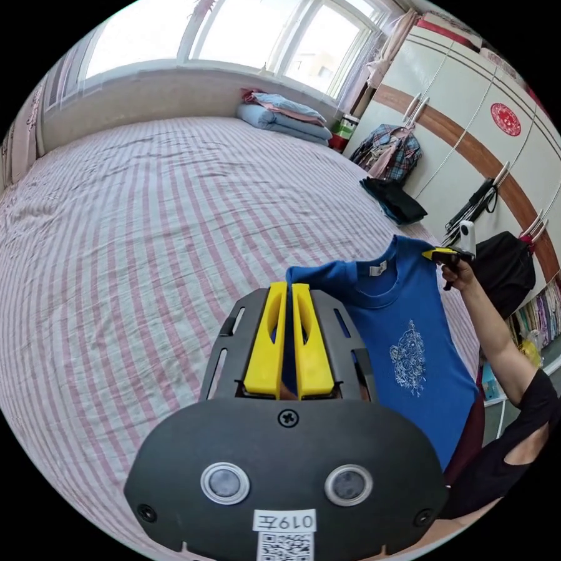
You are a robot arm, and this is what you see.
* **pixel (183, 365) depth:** 9.0 in
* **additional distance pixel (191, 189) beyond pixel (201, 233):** 2.9 in
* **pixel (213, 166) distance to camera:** 21.7 in
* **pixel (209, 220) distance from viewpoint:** 15.7 in
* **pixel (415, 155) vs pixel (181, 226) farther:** Pixel (415, 155)
